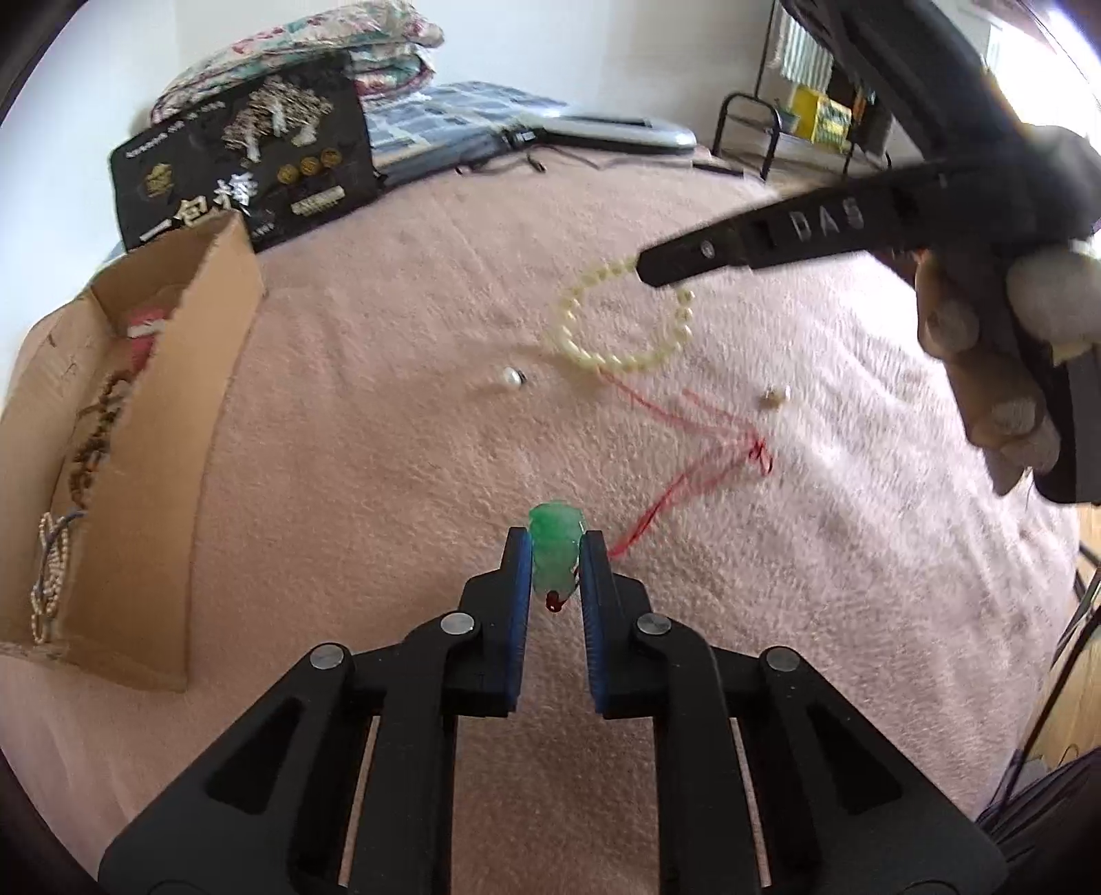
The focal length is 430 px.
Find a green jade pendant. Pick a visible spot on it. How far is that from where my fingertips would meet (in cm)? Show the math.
Where the fingertips would meet: pixel (550, 544), depth ≈ 13.1 cm
Green jade pendant: pixel (554, 543), depth ≈ 11.8 cm
Forward = object depth − fingertip depth = 11.8 − 13.1 = -1.3 cm
Right of the fingertips ≈ 0.1 cm
Down from the fingertips ≈ -0.4 cm
Straight-line distance = √(forward² + right² + down²) = √((-1.3)² + 0.1² + (-0.4)²) = 1.4 cm
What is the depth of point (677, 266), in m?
0.148
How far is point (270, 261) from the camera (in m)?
0.250
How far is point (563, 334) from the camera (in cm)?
20.2
